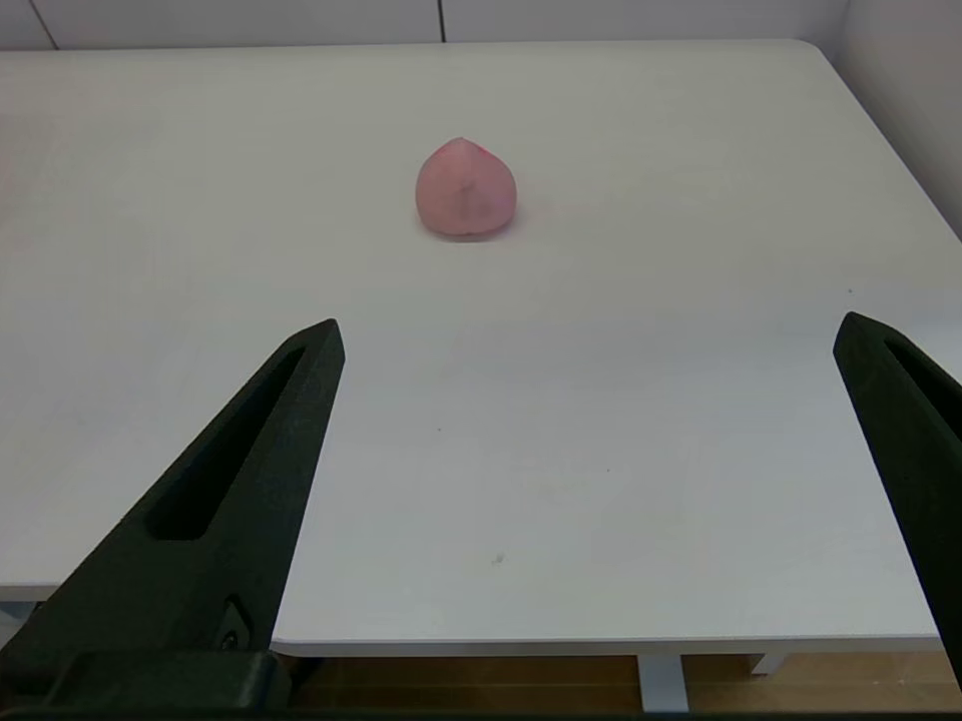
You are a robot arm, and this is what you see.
Prompt: Judging by the image, how wide do you think the peach is, in inches?
Response: Approximately 2.5 inches

